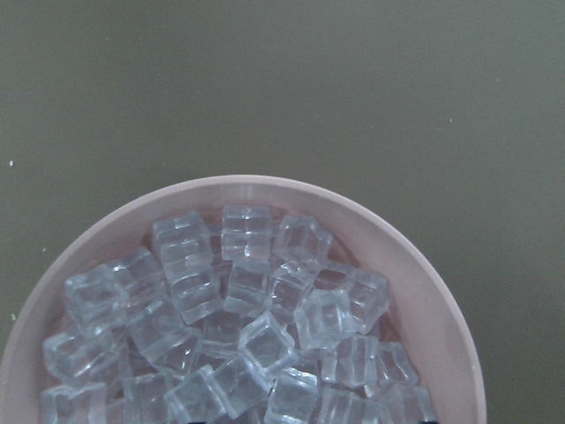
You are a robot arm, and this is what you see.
Between the spot at pixel (168, 320) and the spot at pixel (359, 44), the one lying at greater depth is the spot at pixel (359, 44).
The picture puts the spot at pixel (109, 230) at a depth of 17.4 centimetres.
By my estimate, the spot at pixel (460, 225) is 26.8 centimetres from the camera.
The distance between the lens and the spot at pixel (175, 315) is 20.5 centimetres.
